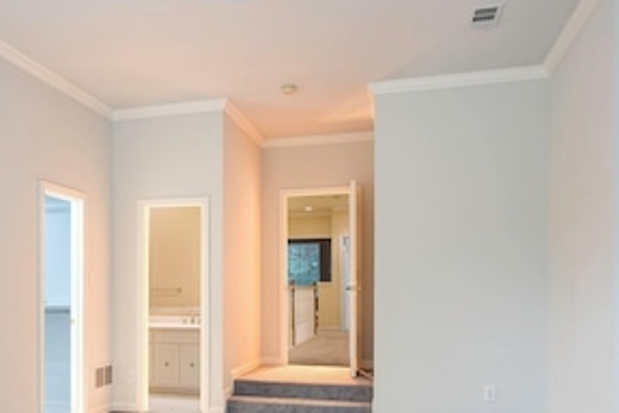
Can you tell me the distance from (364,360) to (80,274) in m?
3.34

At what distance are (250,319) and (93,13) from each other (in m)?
3.68

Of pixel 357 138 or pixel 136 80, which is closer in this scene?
pixel 136 80

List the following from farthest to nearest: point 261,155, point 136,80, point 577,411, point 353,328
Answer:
point 261,155 > point 353,328 > point 136,80 > point 577,411

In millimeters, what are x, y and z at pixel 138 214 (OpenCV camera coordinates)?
(-1693, 79, 5446)

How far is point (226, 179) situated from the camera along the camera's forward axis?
551 centimetres

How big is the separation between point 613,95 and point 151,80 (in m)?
3.26

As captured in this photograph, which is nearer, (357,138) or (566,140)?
(566,140)

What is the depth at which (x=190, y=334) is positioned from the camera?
20.0ft

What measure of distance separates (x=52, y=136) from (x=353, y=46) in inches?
97.4

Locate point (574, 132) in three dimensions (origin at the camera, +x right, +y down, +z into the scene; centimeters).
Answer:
(172, -45, 439)

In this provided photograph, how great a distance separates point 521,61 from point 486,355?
234 centimetres

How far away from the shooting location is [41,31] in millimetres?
3849

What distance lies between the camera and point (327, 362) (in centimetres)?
703

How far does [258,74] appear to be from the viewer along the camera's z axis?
4.90m

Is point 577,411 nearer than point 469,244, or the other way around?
point 577,411

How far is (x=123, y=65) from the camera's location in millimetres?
4518

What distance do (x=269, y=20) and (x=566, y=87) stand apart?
2.19 metres

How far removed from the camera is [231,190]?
567 cm

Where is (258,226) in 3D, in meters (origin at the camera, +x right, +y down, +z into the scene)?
(-0.64, 0.26, 6.81)

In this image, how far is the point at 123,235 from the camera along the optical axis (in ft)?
17.8

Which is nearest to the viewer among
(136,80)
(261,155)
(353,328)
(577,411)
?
(577,411)

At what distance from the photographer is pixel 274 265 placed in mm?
6894
